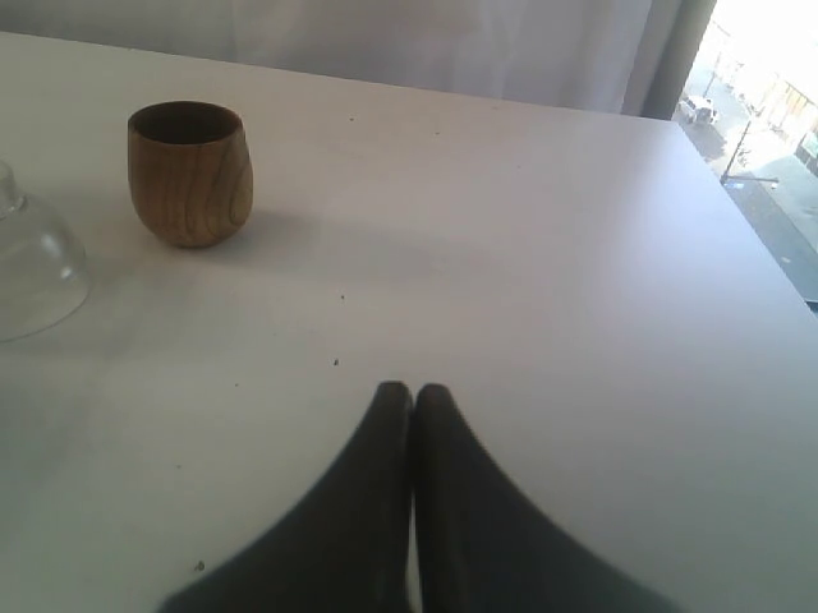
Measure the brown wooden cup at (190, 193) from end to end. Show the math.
Physical size ≈ 9.6 cm
Edges: (190, 101), (190, 248)
Apparent size = 248 − 101 = 147 px
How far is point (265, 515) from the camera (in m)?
0.277
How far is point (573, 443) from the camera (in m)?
0.330
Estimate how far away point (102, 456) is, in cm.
29.0
